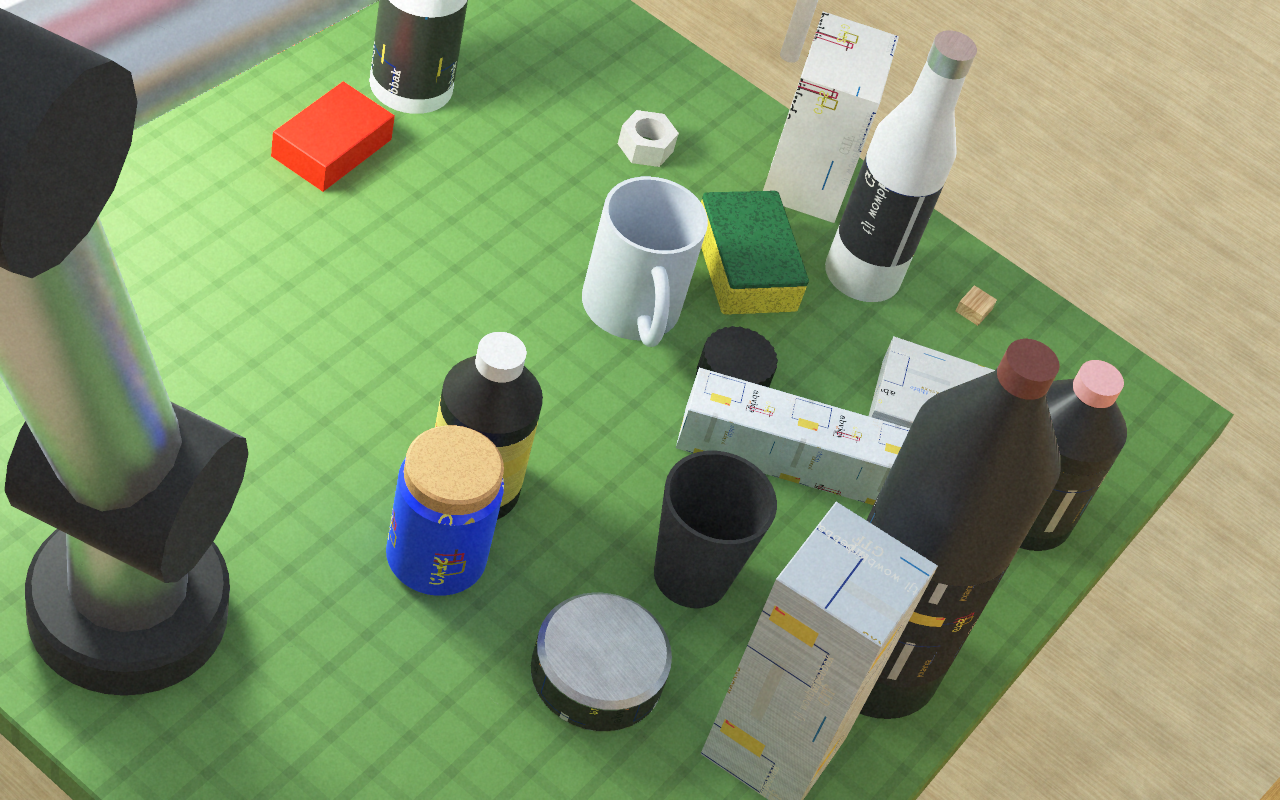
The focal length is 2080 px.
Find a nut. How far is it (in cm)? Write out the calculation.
Pixel: (644, 146)
Edges: (621, 132), (674, 145)
Size in pixels = √((674 − 621)² + (145 − 132)²) = 55 px
Real size ≈ 4.2 cm
Depth = focal length × real size ÷ size in pixels = 2080 × 4.2 ÷ 55 = 158.8 cm
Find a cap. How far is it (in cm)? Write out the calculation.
Pixel: (739, 355)
Edges: (703, 348), (777, 361)
Size in pixels = √((777 − 703)² + (361 − 348)²) = 75 px
Real size ≈ 5.4 cm
Depth = focal length × real size ÷ size in pixels = 2080 × 5.4 ÷ 75 = 149.8 cm
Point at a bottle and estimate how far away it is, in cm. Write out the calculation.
Pixel: (901, 178)
Edges: (868, 150), (945, 181)
Size in pixels = √((945 − 868)² + (181 − 150)²) = 83 px
Real size ≈ 5.9 cm
Depth = focal length × real size ÷ size in pixels = 2080 × 5.9 ÷ 83 = 147.9 cm
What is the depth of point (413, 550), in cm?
129.6
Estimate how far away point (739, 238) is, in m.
1.535
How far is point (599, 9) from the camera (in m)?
1.719
